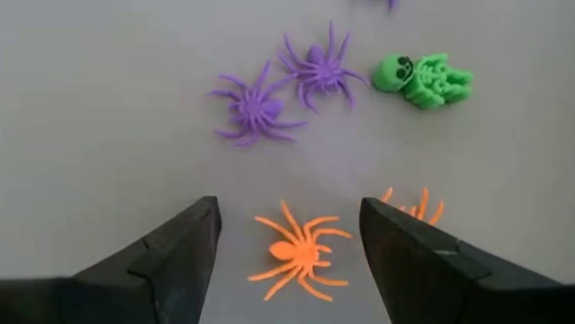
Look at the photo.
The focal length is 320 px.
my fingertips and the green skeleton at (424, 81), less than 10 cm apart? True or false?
True

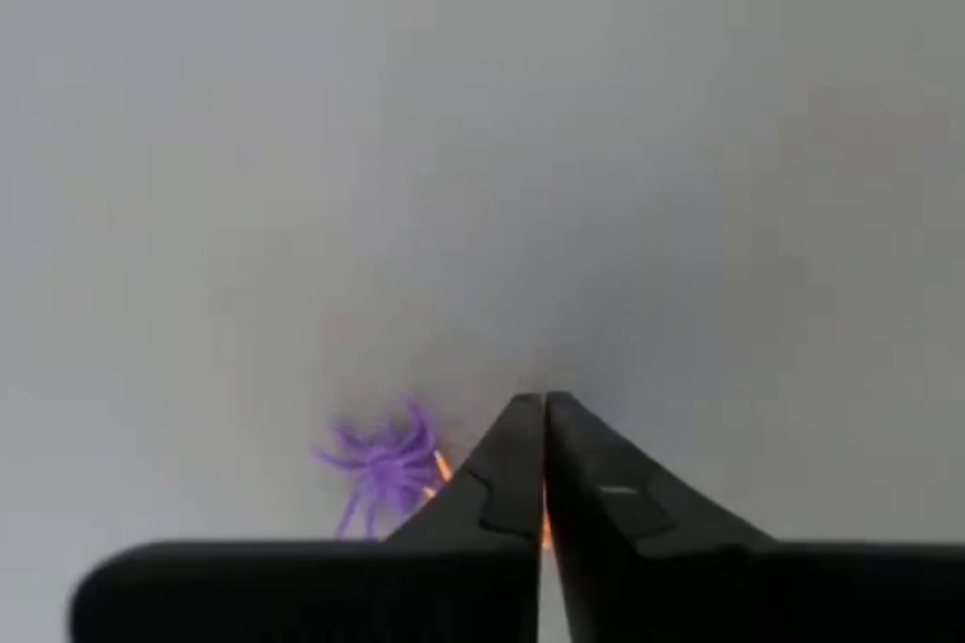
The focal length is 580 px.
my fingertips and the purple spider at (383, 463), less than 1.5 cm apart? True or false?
False

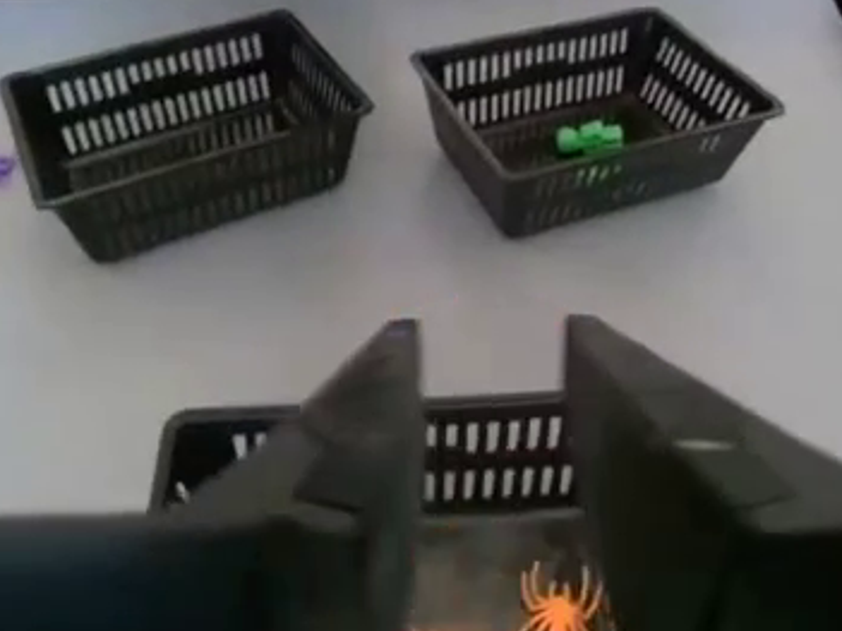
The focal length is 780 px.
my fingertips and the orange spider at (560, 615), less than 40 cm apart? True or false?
True

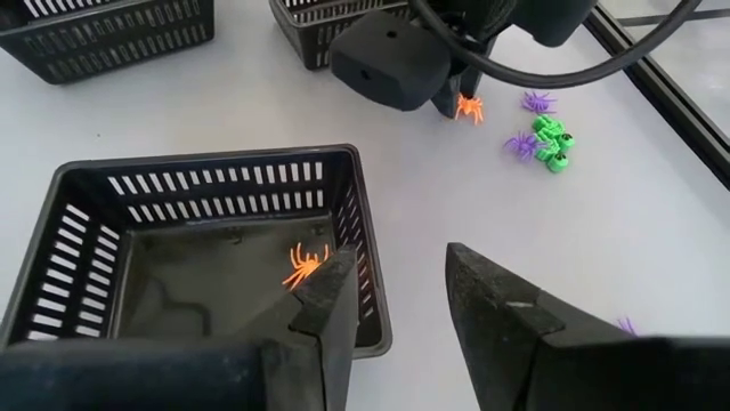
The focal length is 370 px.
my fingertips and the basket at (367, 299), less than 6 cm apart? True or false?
False

